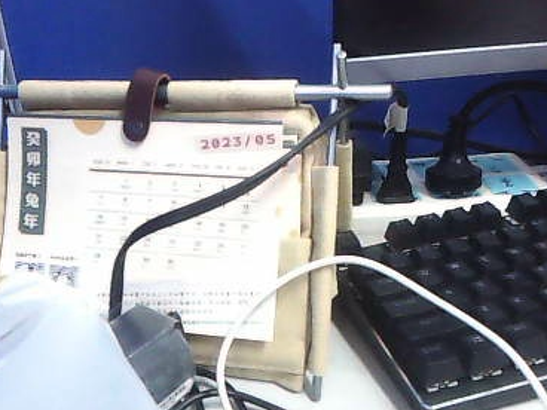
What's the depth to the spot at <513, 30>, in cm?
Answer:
~40.2 centimetres
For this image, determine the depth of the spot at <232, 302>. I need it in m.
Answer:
~0.348 metres
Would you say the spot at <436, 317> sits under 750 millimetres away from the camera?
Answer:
yes
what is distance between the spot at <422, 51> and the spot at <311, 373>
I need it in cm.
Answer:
~19.7 centimetres
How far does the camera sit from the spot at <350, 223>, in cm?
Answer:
~42.3 centimetres
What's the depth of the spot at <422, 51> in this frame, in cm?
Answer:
~40.2 centimetres
